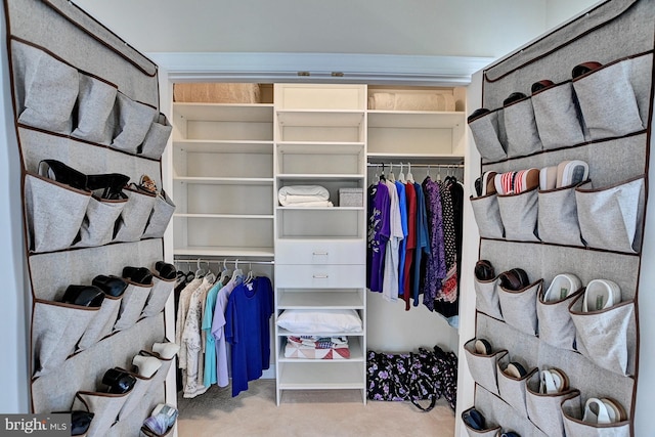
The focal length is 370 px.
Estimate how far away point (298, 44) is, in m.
1.60
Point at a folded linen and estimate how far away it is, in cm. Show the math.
Pixel: (302, 194)
Opposite edges: (277, 195), (329, 193)
Size in the image = √((329 − 277)² + (195 − 193)²) = 52 px
Physical size ≈ 34.8 cm
Depth = focal length × physical size / size in the image = 370 × 34.8 / 52 = 247.6 cm
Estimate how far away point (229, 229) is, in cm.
278.9
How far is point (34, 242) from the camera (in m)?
1.04
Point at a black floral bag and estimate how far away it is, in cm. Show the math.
Pixel: (412, 377)
Opposite edges: (368, 376), (456, 378)
Size in the image = √((456 − 368)² + (378 − 376)²) = 88 px
Physical size ≈ 61.7 cm
Depth = focal length × physical size / size in the image = 370 × 61.7 / 88 = 259.4 cm
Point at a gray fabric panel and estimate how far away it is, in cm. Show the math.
Pixel: (595, 156)
Opposite edges: (482, 166), (644, 156)
Size in the image = √((644 − 482)² + (166 − 156)²) = 162 px
Physical size ≈ 49.0 cm
Depth = focal length × physical size / size in the image = 370 × 49.0 / 162 = 111.9 cm
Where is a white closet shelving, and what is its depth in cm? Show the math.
Pixel: (320, 231)
Opposite edges: (320, 87), (320, 388)
Size in the image = 388 − 87 = 301 px
Physical size ≈ 214.0 cm
Depth = focal length × physical size / size in the image = 370 × 214.0 / 301 = 263.1 cm
